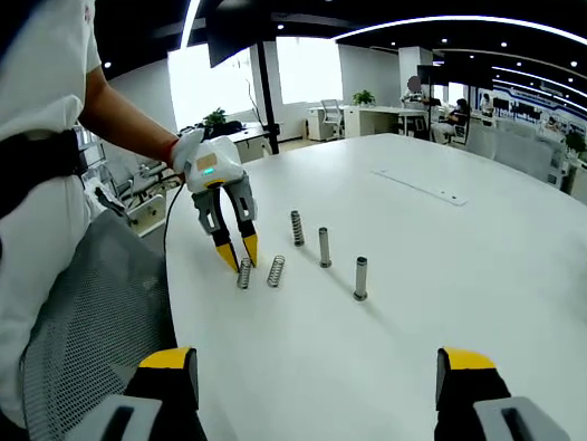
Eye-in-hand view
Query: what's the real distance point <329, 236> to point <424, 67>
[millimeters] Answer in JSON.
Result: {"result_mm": 3903}
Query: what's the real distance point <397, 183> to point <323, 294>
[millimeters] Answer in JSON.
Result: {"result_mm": 407}
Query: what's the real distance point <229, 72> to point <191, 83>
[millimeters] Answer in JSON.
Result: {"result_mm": 763}
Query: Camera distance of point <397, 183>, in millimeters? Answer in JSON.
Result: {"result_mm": 559}
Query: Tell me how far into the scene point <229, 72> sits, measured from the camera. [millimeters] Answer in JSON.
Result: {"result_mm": 3857}
